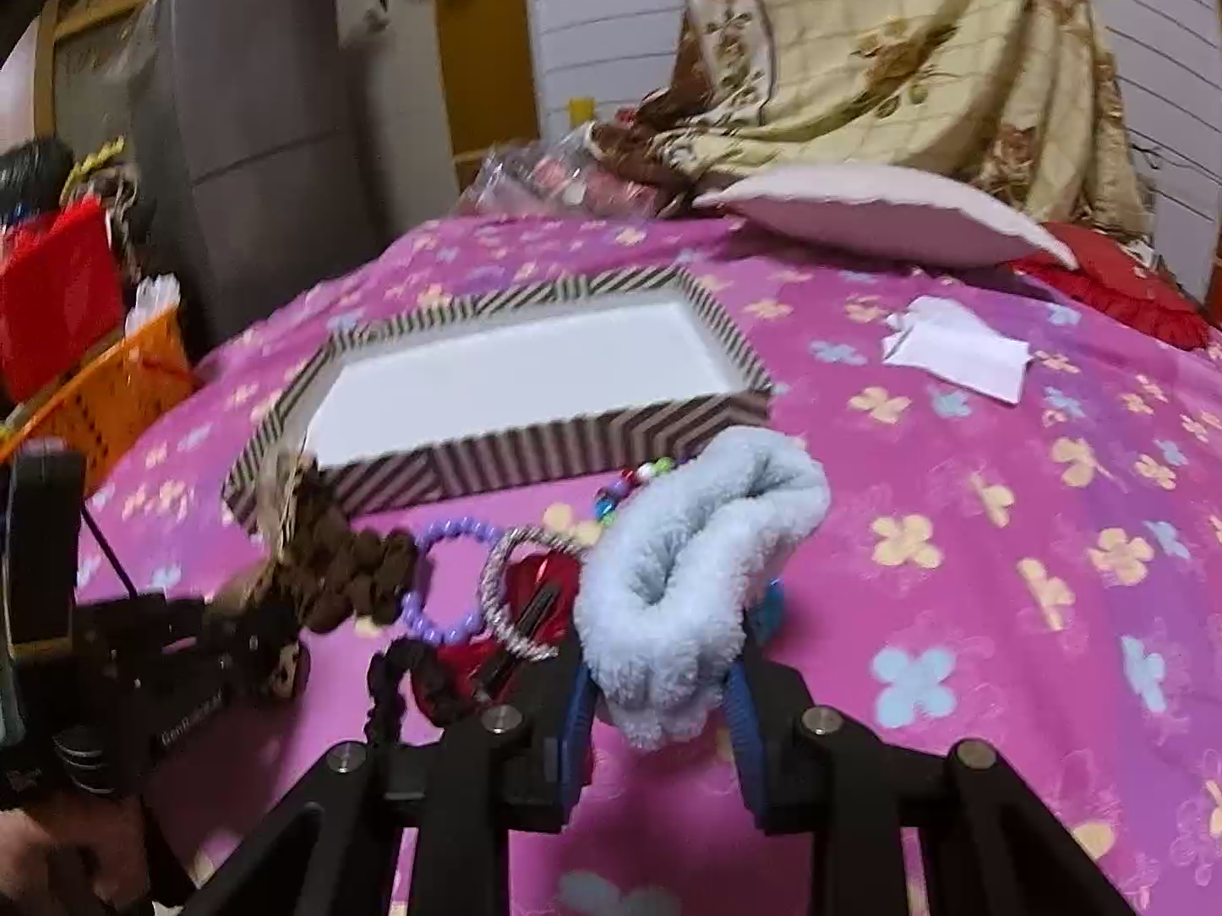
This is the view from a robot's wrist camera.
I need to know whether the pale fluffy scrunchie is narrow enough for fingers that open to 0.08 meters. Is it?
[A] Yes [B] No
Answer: A
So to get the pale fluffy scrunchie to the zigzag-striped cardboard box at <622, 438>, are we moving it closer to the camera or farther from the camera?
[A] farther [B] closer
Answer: A
